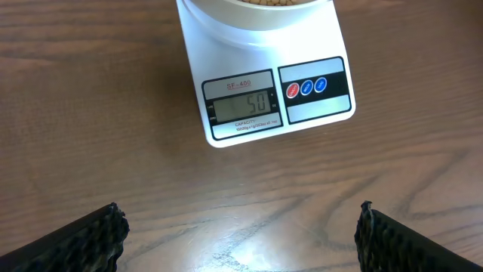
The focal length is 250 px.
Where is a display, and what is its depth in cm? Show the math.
Location: (247, 105)
Endpoints: (215, 111), (268, 101)
Size in the image = √((268 − 215)² + (111 − 101)²) = 54 px
True size ≈ 5.0 cm
Distance from the camera = focal length × true size / size in the image = 250 × 5.0 / 54 = 23.1 cm
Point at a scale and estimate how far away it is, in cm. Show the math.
Location: (272, 80)
Endpoints: (192, 75), (342, 43)
Size in the image = √((342 − 192)² + (75 − 43)²) = 153 px
True size ≈ 14.8 cm
Distance from the camera = focal length × true size / size in the image = 250 × 14.8 / 153 = 24.2 cm
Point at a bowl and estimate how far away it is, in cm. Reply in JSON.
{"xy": [249, 16], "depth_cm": 16.0}
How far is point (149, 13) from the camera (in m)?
0.24
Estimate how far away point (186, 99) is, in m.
0.24
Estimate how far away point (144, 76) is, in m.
0.24
